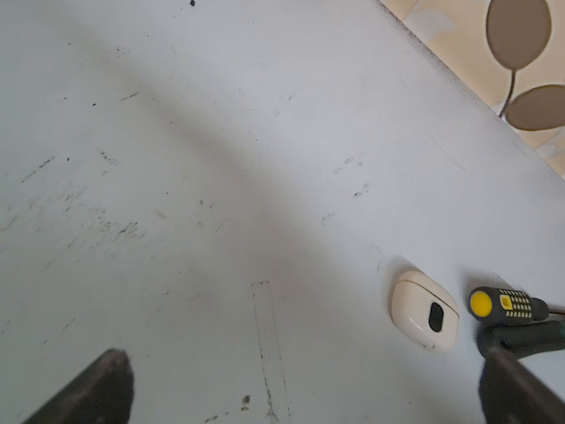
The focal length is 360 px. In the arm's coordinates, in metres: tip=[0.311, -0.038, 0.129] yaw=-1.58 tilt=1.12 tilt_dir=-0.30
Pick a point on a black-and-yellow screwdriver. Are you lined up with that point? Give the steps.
Black-and-yellow screwdriver: pixel (497, 305)
Where the gripper would land if it went straight down: (183, 395)
Offset right in the image ~ 0.223 m
Offset up in the image ~ 0.058 m
Image right, in the arm's axes = (cos(yaw), sin(yaw)) = (cos(-1.58), sin(-1.58)) = (-0.009, -1.000)
Image up, in the arm's axes = (-sin(yaw), cos(yaw)) = (1.000, -0.009)
Move = offset right * image right + offset up * image up = 0.223 * (-0.009, -1.000) + 0.058 * (1.000, -0.009) = (0.056, -0.224) m
Target = tip + move = (0.311, -0.038) + (0.056, -0.224) = (0.367, -0.262) m
Distance to move = sqrt(0.056**2 + (-0.224)**2) = 0.231 m
Lined up (within 0.02 m)? 0.231 >= 0.02, so no
